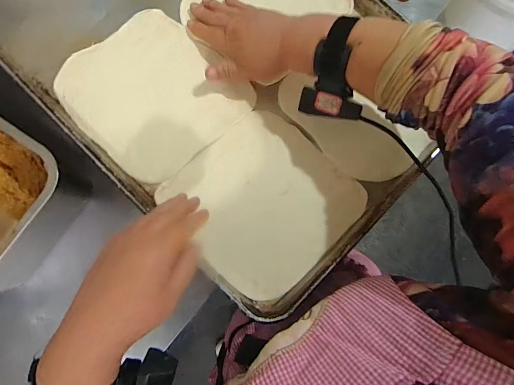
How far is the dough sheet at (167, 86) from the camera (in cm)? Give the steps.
Edge pixels: (95, 143), (206, 48)
Actual size ≈ 18.5 cm
Size in the image = √((206 - 95)² + (143 - 48)²) = 146 px
Focal length ≈ 330 px
Distance from the camera = focal length · actual size / size in the image = 330 · 18.5 / 146 = 41.8 cm
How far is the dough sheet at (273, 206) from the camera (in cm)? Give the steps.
Edge pixels: (203, 270), (322, 152)
Actual size ≈ 20.4 cm
Size in the image = √((322 - 203)² + (270 - 152)²) = 168 px
Distance from the camera = focal length · actual size / size in the image = 330 · 20.4 / 168 = 40.1 cm
